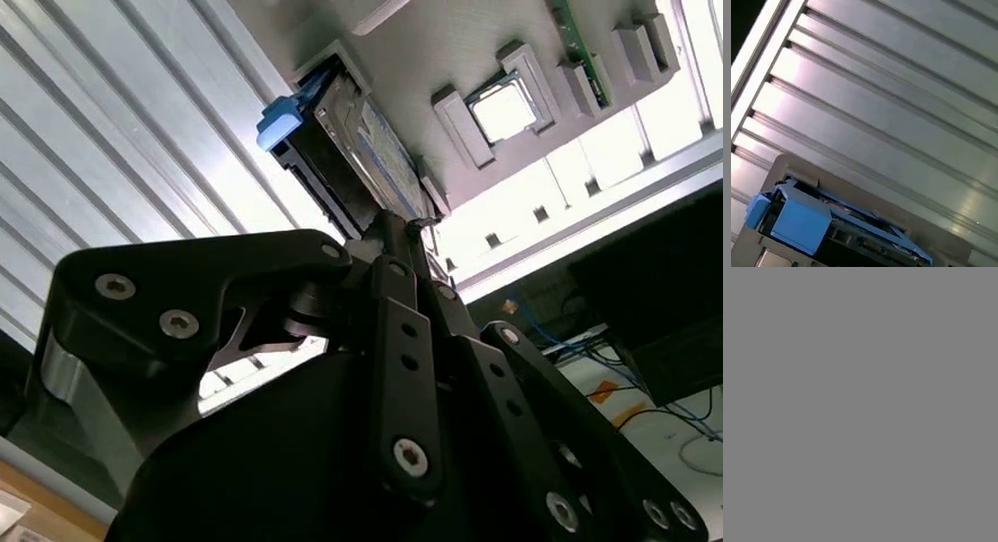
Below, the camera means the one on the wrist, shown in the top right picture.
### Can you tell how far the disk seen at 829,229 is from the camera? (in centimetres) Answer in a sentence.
Relative to the camera, the disk seen at 829,229 sits at a depth of 17.4 cm.

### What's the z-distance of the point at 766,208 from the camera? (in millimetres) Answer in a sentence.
From the lens, the point at 766,208 is about 166 mm away.

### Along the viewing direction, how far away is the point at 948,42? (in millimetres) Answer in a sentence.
The camera is separated from the point at 948,42 by 349 mm.

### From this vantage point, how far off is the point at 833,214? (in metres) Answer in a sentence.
The point at 833,214 appears at a camera distance of 0.206 m.

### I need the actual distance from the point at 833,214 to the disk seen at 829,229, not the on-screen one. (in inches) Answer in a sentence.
The segment joining the point at 833,214 and the disk seen at 829,229 has a length of 1.3 in.

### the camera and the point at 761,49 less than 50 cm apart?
yes

